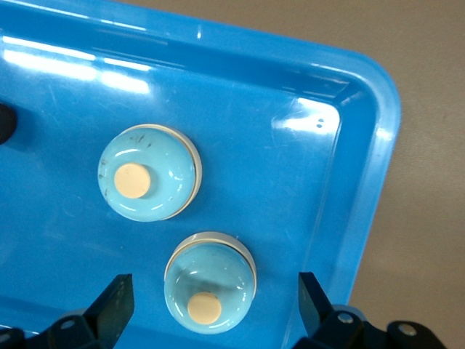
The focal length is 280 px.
<question>The bell at (x=209, y=291): how wide? Round it. Say it as you would aloud.</question>
<answer>Two inches.</answer>
<question>At what distance from the camera does the bell at (x=209, y=291) appear? Round it. Say it as you would aloud.</question>
<answer>Six inches.</answer>
